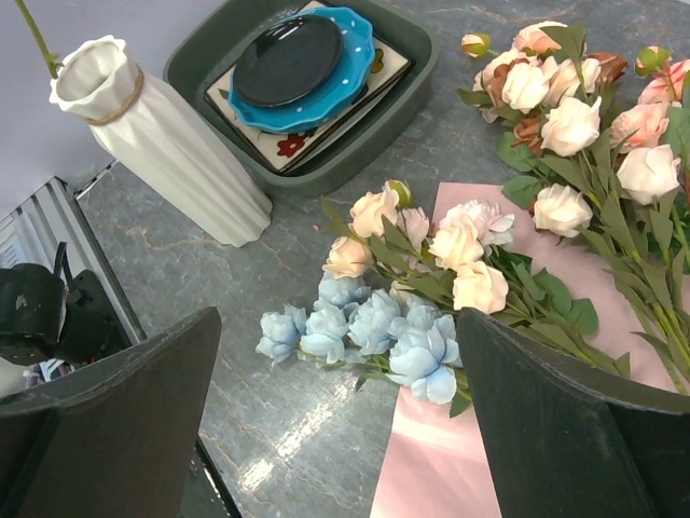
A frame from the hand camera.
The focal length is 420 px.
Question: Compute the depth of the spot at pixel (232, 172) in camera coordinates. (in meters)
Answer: 0.429

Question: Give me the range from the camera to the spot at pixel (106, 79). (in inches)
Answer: 13.1

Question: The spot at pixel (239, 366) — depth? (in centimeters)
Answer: 44.9

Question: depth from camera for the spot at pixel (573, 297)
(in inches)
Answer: 14.9

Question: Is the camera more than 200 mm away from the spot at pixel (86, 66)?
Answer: yes

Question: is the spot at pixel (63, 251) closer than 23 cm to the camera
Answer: no

